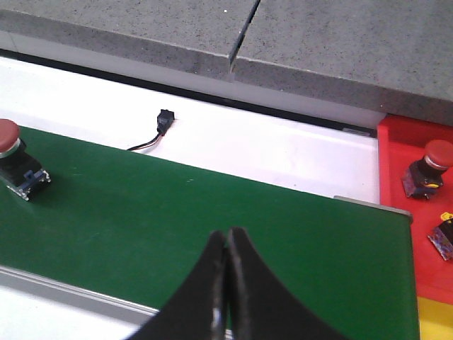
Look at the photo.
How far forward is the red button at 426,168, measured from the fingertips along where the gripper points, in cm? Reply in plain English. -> About 28.2 centimeters along the axis.
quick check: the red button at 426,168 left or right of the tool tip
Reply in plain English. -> Easy: right.
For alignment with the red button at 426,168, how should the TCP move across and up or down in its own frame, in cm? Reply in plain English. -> Move 22.9 centimeters to the right and 7.9 centimeters down.
